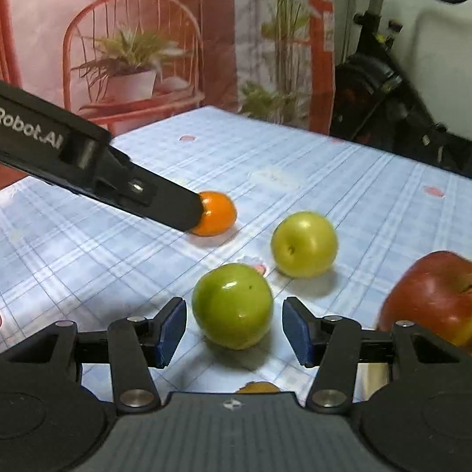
Q: From the camera's view, which side of the green fruit seen at <233, 301> should I push, right or left, to slide it away from the red apple?
A: Right
Q: Pulling the red apple toward the side edge of the photo it's closest to: right or left?
A: Right
